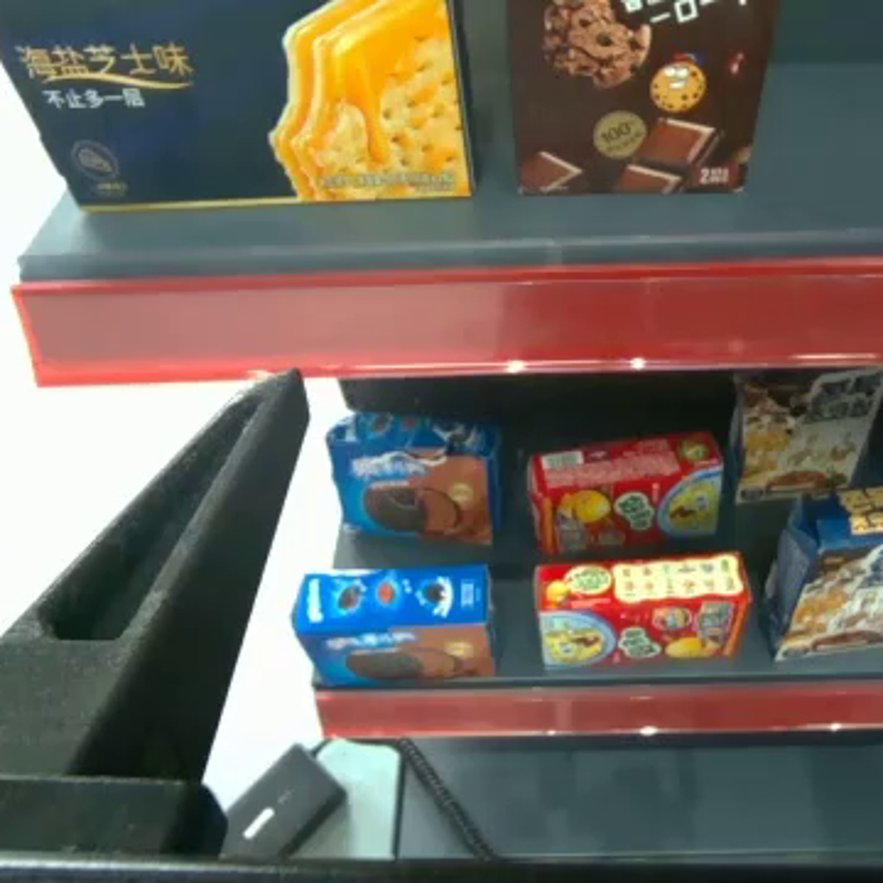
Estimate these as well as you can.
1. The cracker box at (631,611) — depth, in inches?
21.1
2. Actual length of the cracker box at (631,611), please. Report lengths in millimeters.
138
